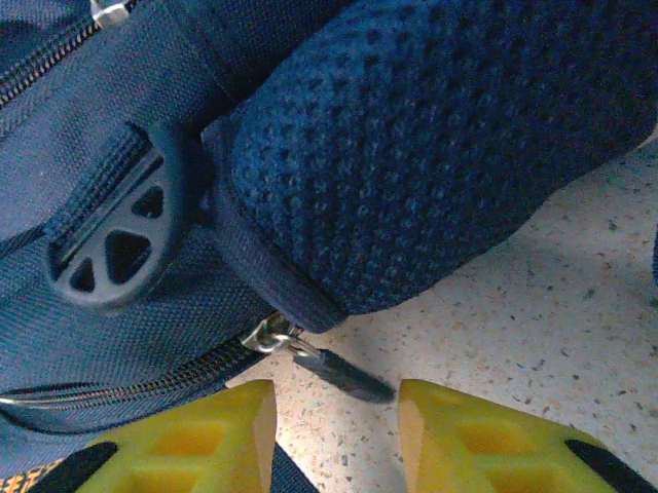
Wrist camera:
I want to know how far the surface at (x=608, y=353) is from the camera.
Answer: 140 millimetres
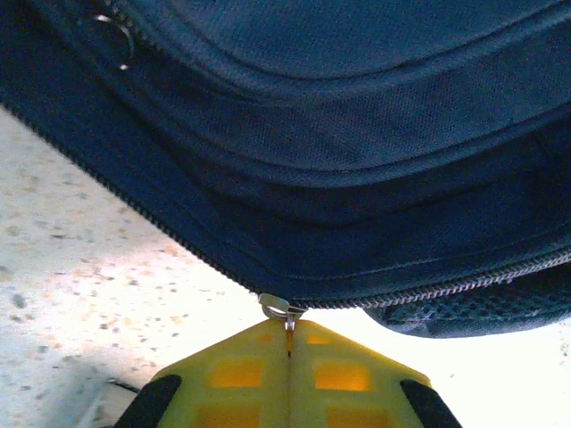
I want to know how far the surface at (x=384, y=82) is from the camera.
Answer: 113 millimetres
